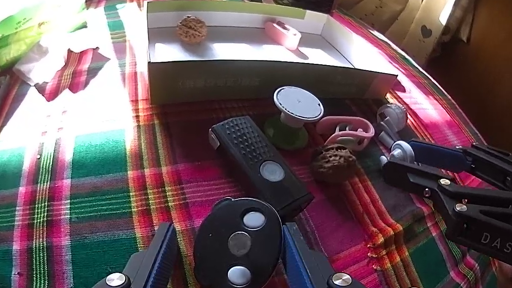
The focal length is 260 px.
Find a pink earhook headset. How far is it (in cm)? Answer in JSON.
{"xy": [349, 129], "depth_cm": 18.1}
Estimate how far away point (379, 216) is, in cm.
15.2
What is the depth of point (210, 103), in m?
0.190
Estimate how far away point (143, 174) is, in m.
0.146
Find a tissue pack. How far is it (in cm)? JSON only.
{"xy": [25, 19], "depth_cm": 19.8}
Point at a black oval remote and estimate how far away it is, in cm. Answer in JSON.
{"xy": [236, 248], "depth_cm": 10.6}
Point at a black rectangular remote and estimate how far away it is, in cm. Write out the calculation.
Position in the image: (258, 163)
Opposite edges: (223, 121), (298, 214)
Size in pixels = sqrt((298 - 223)**2 + (214 - 121)**2) = 119 px
Physical size ~ 6.7 cm
Depth = focal length * physical size / size in pixels = 260 * 6.7 / 119 = 14.6 cm
